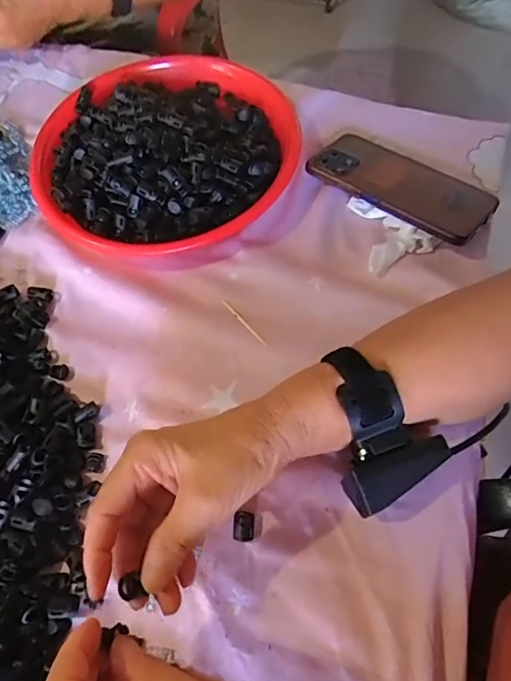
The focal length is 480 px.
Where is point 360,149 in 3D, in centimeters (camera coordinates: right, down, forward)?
(10.1, -18.4, 47.2)

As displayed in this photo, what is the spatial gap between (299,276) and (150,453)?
8.25 inches

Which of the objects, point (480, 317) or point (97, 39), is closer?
point (480, 317)

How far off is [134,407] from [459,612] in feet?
0.882

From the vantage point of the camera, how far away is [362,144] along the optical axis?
478mm

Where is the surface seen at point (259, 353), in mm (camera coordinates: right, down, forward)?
(3, 11, 388)

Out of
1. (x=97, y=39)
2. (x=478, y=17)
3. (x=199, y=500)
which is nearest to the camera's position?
(x=199, y=500)

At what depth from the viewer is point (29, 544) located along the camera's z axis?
316 mm

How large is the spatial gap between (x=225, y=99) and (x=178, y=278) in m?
0.225

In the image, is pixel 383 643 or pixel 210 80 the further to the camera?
pixel 210 80

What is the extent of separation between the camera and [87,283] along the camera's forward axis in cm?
42.6

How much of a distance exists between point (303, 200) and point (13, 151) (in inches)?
12.09

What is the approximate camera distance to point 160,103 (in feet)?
1.558

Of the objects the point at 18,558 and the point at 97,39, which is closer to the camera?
the point at 18,558

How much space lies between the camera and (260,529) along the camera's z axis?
13.01 inches

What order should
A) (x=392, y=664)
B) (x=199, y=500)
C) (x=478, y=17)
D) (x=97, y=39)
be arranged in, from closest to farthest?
(x=199, y=500) < (x=392, y=664) < (x=97, y=39) < (x=478, y=17)

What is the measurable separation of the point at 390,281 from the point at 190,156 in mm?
211

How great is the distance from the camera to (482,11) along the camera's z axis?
1357 mm

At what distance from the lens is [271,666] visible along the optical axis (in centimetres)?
29.4

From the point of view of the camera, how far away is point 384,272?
0.410 metres

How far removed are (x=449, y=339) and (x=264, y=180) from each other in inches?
9.08

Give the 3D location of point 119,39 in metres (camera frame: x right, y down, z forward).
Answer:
(-0.196, -0.433, 0.702)

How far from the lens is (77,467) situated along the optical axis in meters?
0.351
